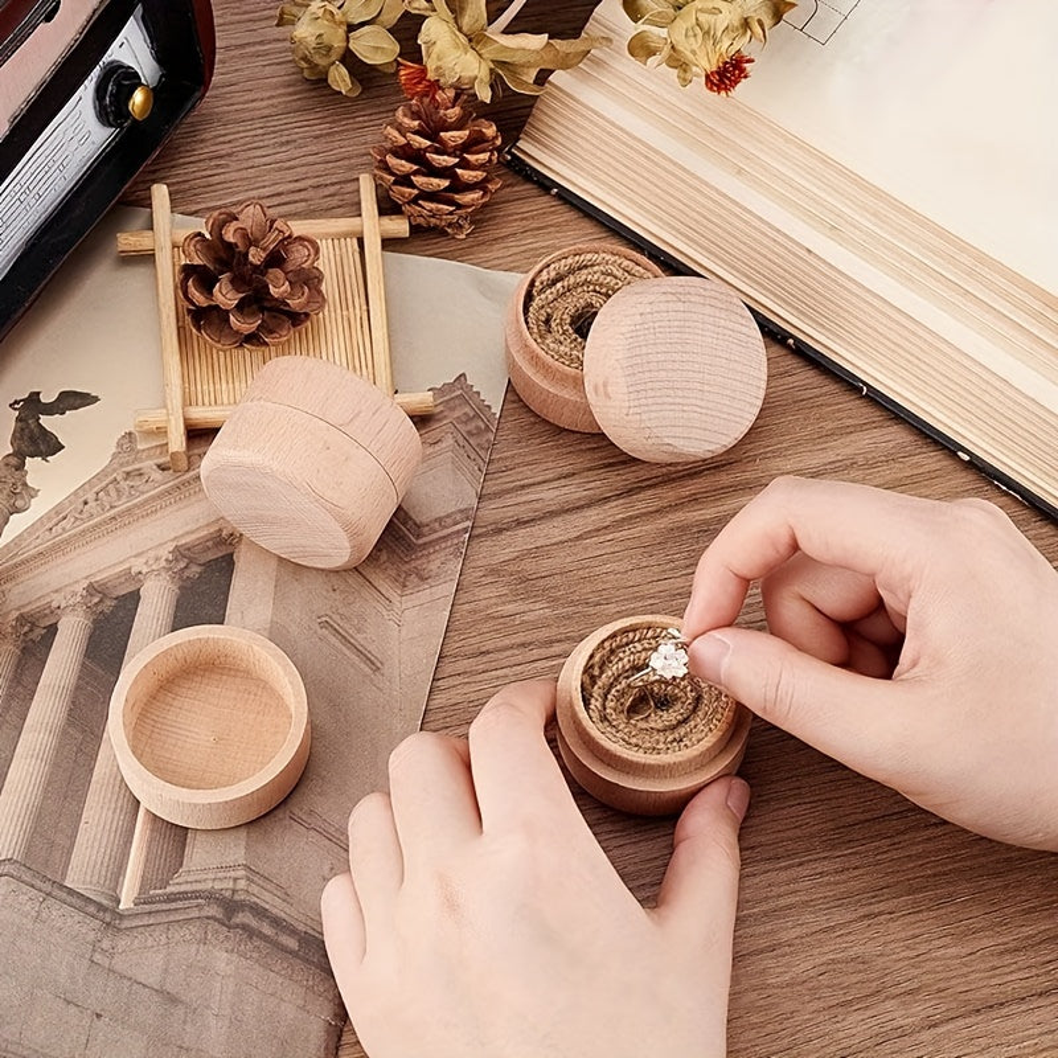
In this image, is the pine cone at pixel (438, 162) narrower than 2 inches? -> Yes
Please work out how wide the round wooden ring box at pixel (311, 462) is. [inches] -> 2.1 inches
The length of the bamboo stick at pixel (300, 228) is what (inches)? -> 3.1 inches
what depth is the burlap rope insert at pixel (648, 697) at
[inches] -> 21.1 inches
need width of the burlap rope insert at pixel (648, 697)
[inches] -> 1.4 inches
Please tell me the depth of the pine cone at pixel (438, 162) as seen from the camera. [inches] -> 23.3 inches
